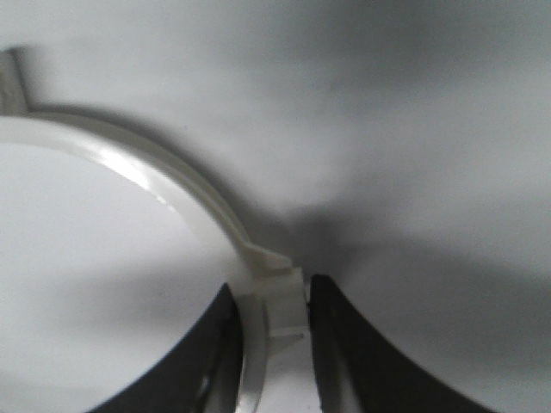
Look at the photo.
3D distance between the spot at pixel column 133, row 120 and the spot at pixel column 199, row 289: 54 mm
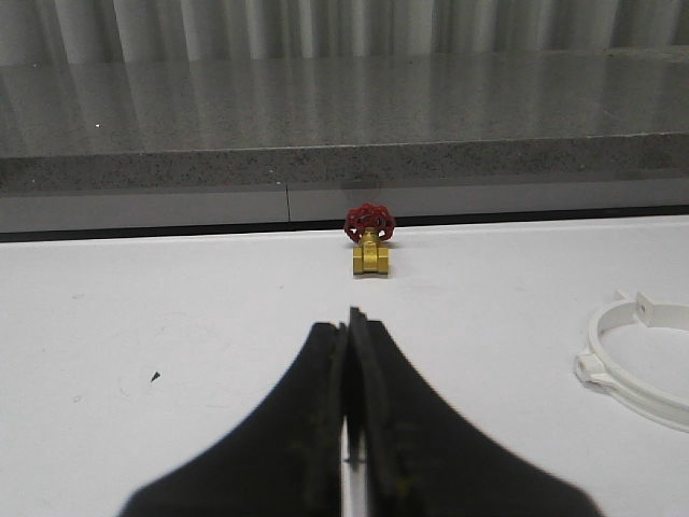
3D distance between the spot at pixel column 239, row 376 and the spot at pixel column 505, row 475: 337 mm
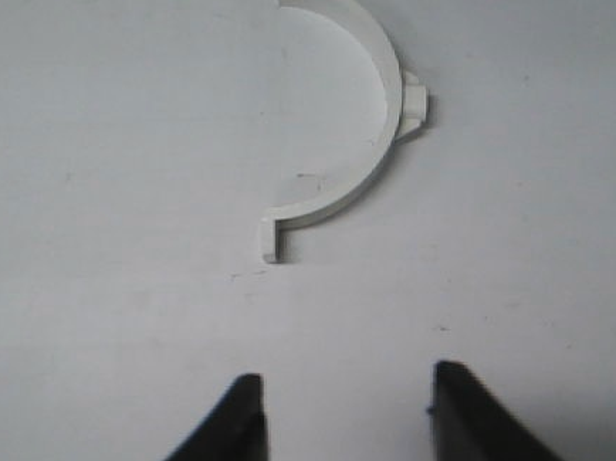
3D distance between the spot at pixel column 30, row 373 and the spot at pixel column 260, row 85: 168 mm
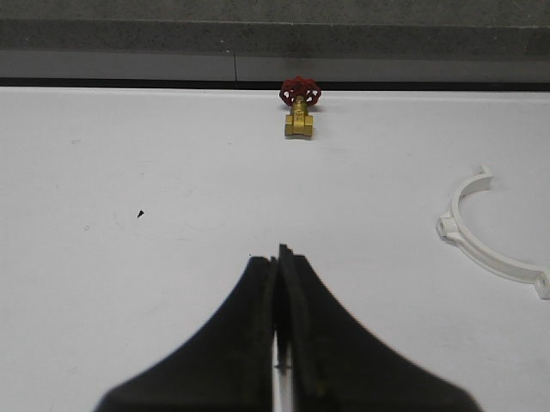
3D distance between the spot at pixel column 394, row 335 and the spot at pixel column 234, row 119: 321 mm
